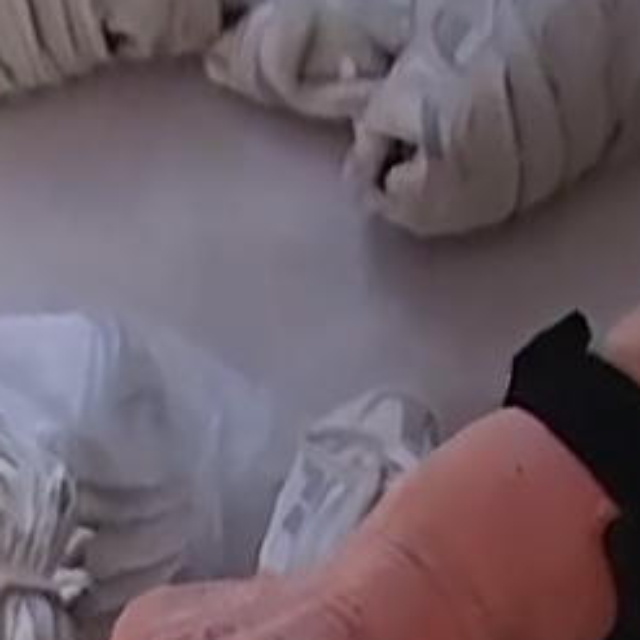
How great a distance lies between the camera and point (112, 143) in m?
1.14

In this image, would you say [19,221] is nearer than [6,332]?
No

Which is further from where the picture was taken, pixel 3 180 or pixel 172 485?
pixel 3 180

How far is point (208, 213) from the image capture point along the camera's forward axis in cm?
111.8

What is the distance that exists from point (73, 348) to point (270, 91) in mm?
418

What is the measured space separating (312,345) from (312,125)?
0.17 meters

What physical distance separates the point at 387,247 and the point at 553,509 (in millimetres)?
797

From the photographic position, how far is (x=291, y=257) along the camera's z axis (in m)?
1.12

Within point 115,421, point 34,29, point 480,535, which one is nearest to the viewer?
point 480,535

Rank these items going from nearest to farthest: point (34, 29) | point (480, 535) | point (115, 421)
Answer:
1. point (480, 535)
2. point (115, 421)
3. point (34, 29)

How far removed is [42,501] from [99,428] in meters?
0.13

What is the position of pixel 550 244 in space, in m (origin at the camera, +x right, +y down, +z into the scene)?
(0.173, -0.055, 1.170)

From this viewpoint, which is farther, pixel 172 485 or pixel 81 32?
pixel 81 32

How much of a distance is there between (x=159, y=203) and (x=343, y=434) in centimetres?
39.3

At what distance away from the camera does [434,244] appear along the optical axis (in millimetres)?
1111

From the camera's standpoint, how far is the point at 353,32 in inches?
49.66

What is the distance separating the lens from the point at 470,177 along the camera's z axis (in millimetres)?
1072

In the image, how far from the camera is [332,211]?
111.2cm

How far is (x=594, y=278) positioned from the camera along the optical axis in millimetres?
1198

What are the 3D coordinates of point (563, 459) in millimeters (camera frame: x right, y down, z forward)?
(52, 30, 330)

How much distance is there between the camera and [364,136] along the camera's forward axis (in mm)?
1112

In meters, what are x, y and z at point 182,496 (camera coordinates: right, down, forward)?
(-0.073, 0.094, 0.808)

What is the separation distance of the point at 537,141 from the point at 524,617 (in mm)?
817
